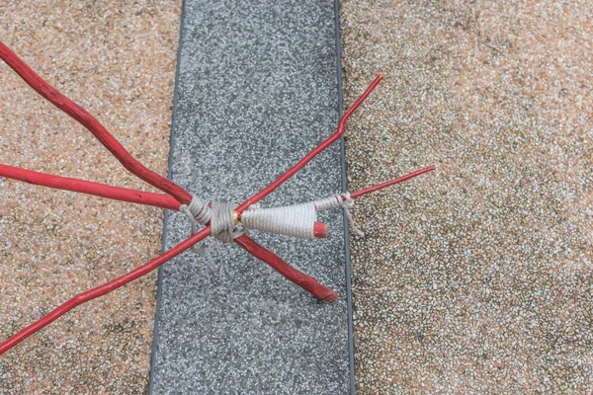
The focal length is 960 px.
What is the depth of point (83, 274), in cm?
133.6
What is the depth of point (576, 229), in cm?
139.7
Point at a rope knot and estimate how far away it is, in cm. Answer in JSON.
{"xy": [223, 222], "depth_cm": 112.9}
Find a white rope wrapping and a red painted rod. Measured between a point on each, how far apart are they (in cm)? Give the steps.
White rope wrapping: pixel (266, 218), depth: about 112.4 cm
Red painted rod: pixel (310, 153), depth: about 117.0 cm
Offset across the image: about 9.5 cm
Depth offset = 117.0 - 112.4 = 4.6 cm
Distance = sqrt(offset across the image^2 + depth offset^2) = sqrt(9.5^2 + 4.6^2) = 10.6 cm
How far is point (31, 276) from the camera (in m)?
1.335
